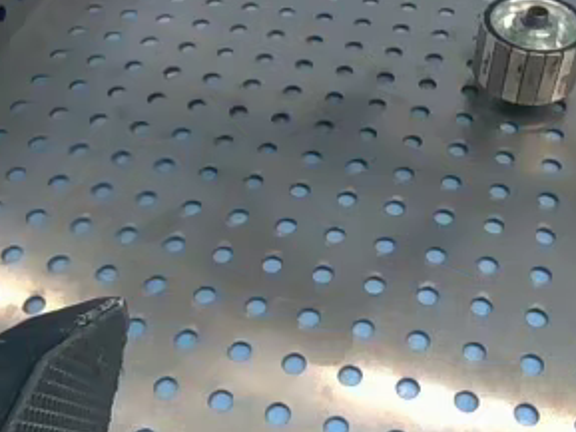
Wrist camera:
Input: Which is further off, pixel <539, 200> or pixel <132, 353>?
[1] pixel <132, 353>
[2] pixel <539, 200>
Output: [2] pixel <539, 200>
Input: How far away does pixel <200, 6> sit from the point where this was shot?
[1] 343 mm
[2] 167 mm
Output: [1] 343 mm
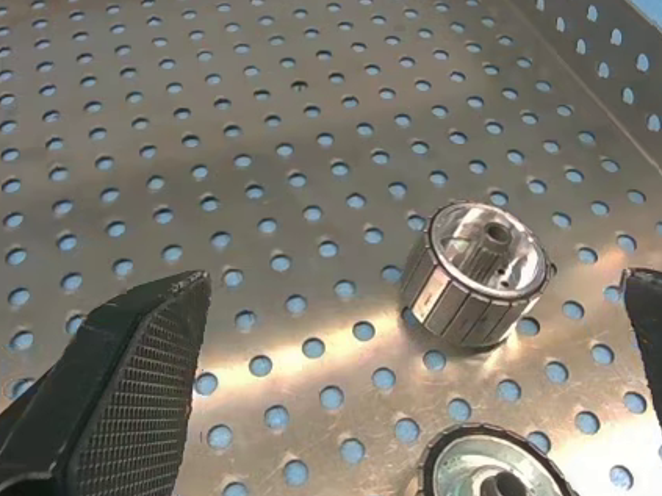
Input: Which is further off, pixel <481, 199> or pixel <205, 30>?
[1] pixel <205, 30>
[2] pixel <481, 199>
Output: [1] pixel <205, 30>
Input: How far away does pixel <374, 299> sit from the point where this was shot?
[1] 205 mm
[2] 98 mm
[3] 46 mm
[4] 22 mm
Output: [1] 205 mm
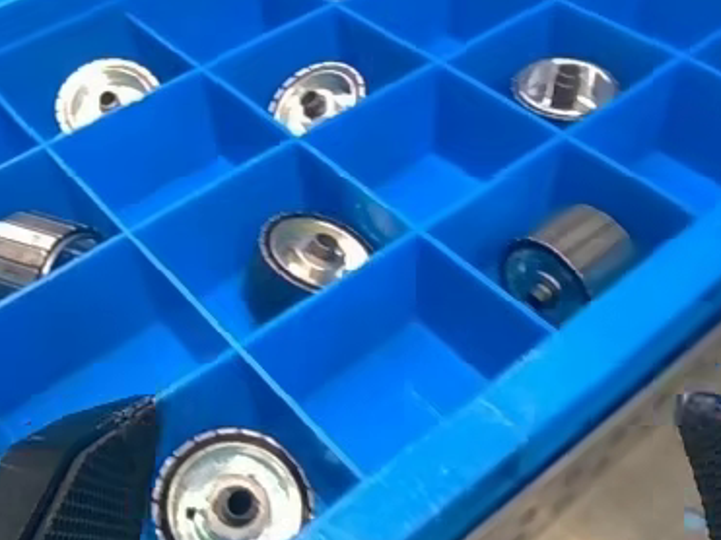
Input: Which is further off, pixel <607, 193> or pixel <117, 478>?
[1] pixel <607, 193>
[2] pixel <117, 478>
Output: [1] pixel <607, 193>
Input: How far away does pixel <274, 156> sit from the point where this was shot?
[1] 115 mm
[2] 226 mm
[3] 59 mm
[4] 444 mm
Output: [2] 226 mm
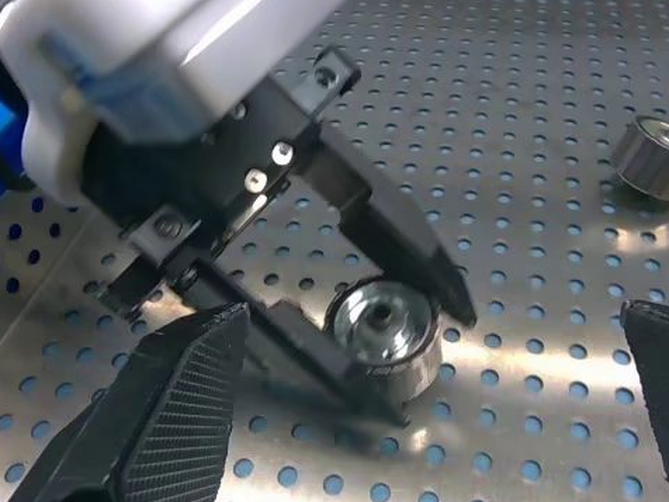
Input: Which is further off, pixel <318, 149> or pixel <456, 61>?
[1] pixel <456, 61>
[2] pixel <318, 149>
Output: [1] pixel <456, 61>
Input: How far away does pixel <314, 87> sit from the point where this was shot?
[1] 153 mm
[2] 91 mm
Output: [1] 153 mm
